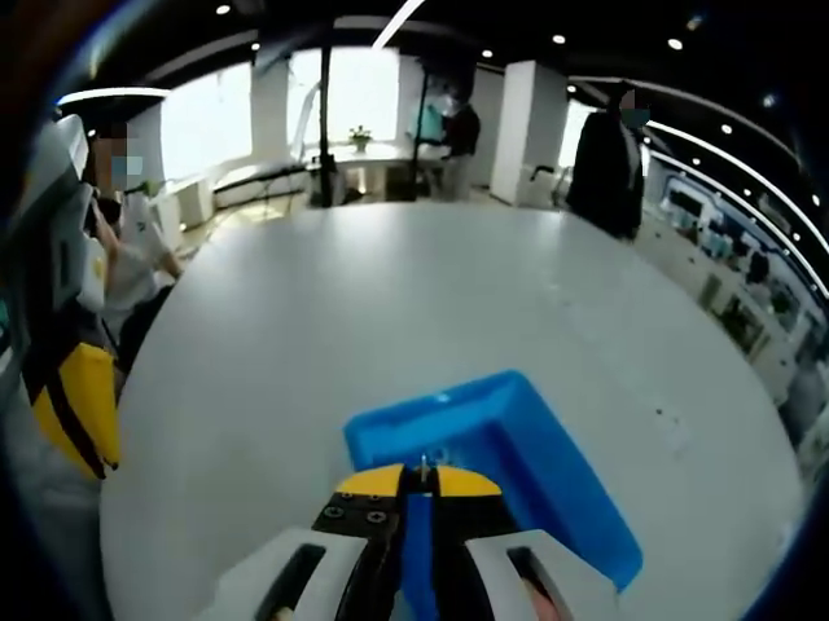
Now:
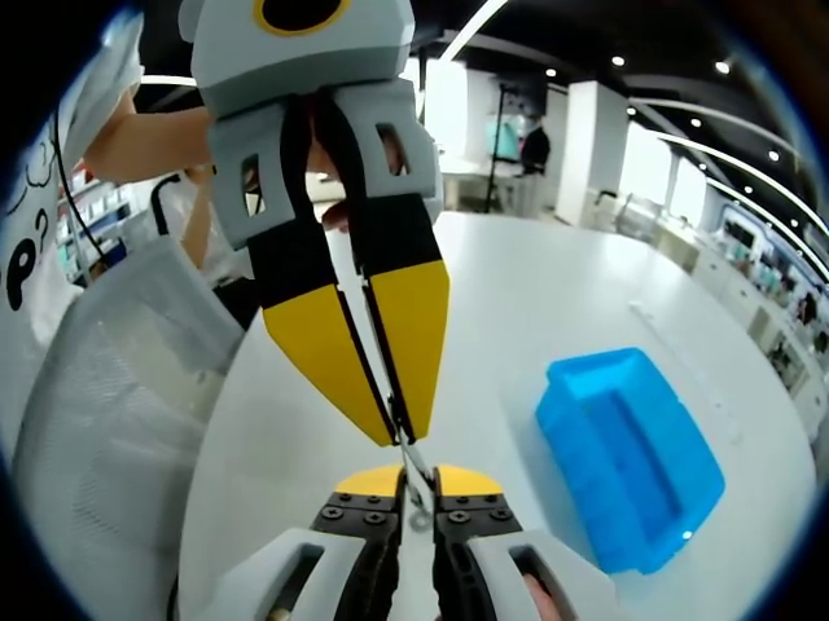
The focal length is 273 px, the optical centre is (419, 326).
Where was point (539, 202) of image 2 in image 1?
[470, 182]
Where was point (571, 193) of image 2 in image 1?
[506, 171]
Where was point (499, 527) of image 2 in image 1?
on the gripper
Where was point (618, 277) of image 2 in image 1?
[534, 259]
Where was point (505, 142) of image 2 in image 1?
[429, 125]
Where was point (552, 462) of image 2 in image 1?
hidden
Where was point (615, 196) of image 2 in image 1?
[552, 171]
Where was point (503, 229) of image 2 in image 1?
[401, 218]
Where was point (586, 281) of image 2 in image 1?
[487, 269]
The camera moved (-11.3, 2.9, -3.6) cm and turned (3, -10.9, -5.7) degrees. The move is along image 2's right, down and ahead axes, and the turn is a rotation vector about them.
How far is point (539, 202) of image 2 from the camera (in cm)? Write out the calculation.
Match in image 1: (470, 182)
Lens distortion: too large to triangulate
Estimated depth ≈ 191.8 cm
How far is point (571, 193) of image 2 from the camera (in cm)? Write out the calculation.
Match in image 1: (506, 171)
Lens distortion: too large to triangulate
Estimated depth ≈ 276.3 cm
